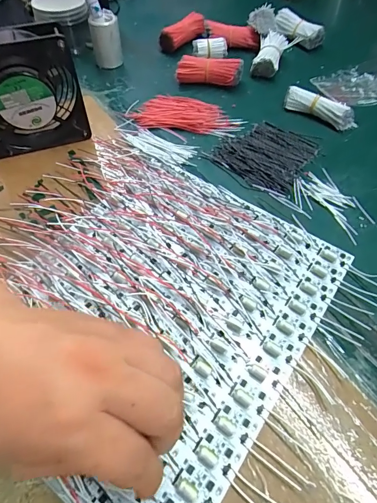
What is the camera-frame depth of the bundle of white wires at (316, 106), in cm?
45.7
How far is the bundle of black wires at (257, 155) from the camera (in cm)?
41.9
